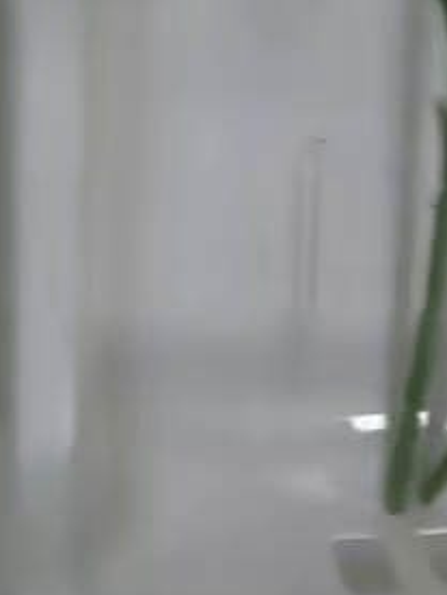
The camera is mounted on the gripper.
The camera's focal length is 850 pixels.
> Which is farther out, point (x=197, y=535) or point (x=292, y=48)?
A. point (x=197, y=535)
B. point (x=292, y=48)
A
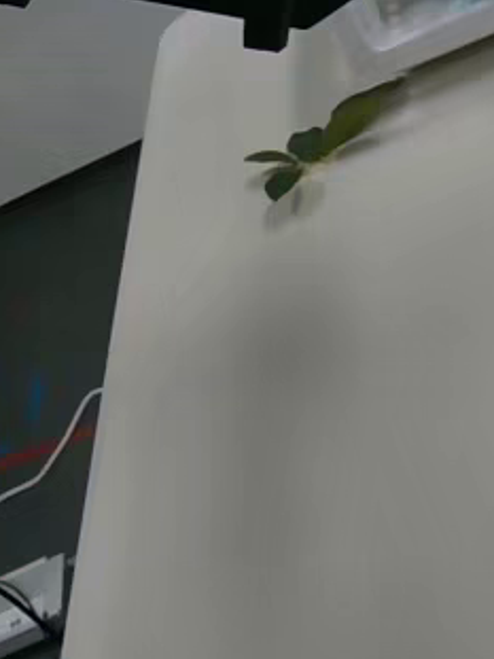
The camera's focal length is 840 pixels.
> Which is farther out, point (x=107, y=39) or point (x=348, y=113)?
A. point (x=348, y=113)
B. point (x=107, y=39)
B
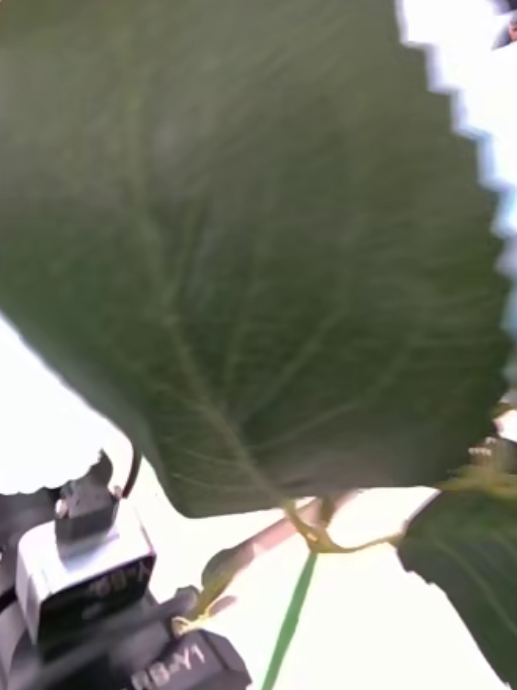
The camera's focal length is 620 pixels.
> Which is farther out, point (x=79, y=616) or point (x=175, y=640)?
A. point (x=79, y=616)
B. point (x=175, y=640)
B
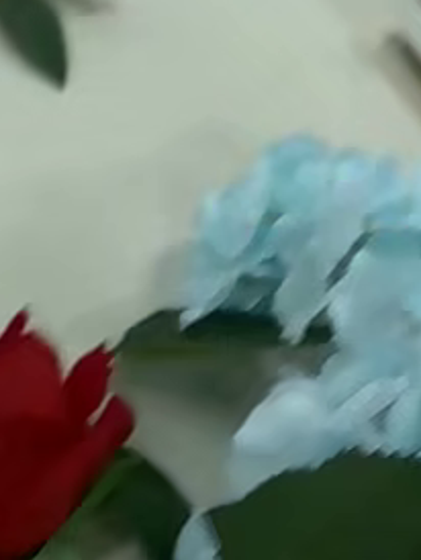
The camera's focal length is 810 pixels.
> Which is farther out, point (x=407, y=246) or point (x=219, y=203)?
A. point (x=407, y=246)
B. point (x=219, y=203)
B
